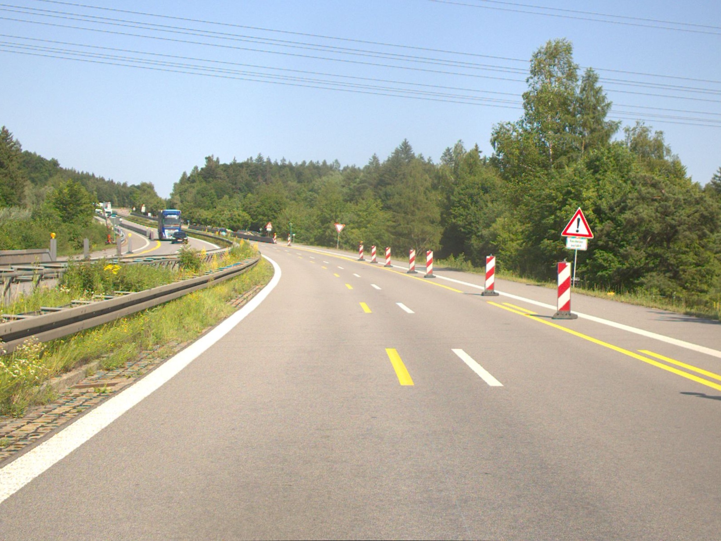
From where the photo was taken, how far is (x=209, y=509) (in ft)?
29.0

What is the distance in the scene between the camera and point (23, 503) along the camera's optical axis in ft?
29.4

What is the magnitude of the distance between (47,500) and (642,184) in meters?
55.5

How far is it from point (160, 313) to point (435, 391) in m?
8.68

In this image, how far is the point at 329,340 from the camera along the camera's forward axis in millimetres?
23379

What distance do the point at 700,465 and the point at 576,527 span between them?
2.57 metres

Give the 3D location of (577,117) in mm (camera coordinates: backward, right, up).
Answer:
(-77948, 10928, 7675)

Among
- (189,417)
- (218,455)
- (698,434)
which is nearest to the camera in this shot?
(218,455)

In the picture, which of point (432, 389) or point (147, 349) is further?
point (147, 349)

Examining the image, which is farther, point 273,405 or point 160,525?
point 273,405

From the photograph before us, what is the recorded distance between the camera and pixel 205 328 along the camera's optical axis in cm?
2534

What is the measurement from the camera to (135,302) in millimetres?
21930

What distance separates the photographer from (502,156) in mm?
78644

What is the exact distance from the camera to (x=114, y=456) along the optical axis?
1074 centimetres

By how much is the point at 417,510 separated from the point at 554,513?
761mm

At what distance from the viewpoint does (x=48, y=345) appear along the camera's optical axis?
45.8 ft

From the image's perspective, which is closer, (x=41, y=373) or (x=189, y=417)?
(x=189, y=417)

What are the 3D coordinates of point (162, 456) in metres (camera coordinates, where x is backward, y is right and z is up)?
(-10.83, -1.39, -1.29)

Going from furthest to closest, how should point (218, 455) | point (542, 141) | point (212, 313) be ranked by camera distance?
point (542, 141) > point (212, 313) > point (218, 455)

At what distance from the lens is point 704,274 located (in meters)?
53.8

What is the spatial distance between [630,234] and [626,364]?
143 ft

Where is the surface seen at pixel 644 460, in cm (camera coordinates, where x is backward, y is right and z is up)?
(-1076, 198, -132)

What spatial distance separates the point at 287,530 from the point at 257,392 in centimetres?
721
